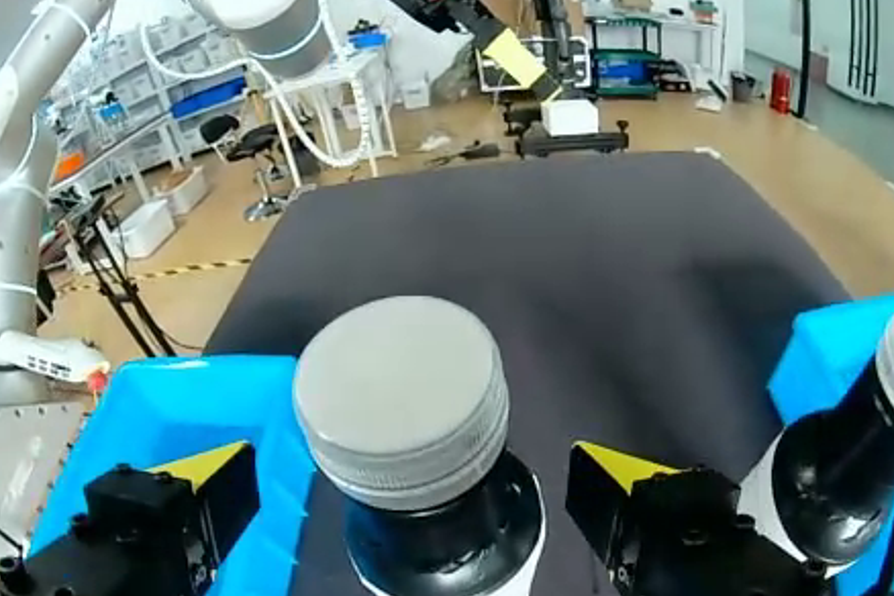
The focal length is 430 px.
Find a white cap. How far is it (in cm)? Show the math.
Position in the image: (403, 399)
Opposite edges: (302, 428), (502, 378)
Apparent size = √((502 − 302)² + (428 − 378)²) = 206 px
Real size ≈ 3.5 cm
Distance = focal length × real size ÷ apparent size = 430 × 3.5 ÷ 206 = 7.3 cm
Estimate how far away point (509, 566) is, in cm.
9.5
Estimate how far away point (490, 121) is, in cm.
303.2
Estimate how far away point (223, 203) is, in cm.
269.6
